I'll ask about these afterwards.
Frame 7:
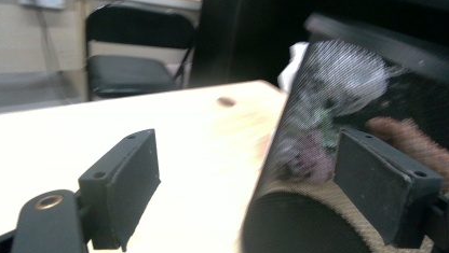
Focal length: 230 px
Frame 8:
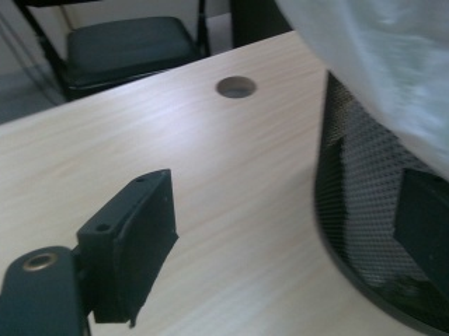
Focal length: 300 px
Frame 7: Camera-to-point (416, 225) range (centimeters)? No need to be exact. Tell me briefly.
Relative to the camera, point (416, 225) sits at a depth of 7 centimetres.
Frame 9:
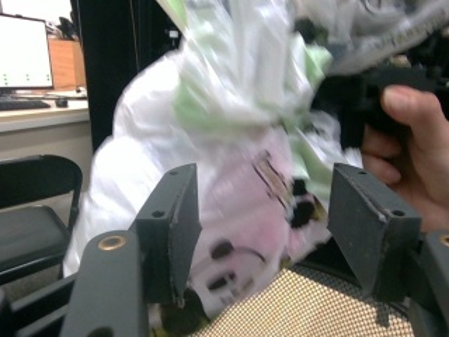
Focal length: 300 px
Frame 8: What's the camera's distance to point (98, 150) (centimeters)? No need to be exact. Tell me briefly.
The estimated depth of point (98, 150) from the camera is 30 centimetres.
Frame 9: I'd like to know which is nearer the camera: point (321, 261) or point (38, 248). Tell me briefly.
Between point (38, 248) and point (321, 261), the nearer to the camera turns out to be point (321, 261).
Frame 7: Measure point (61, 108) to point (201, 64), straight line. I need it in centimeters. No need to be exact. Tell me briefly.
Measured point to point, point (61, 108) and point (201, 64) are 131 centimetres apart.
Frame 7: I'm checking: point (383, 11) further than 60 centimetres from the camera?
Yes
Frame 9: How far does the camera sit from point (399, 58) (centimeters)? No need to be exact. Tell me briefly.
The camera sees point (399, 58) at a depth of 19 centimetres.
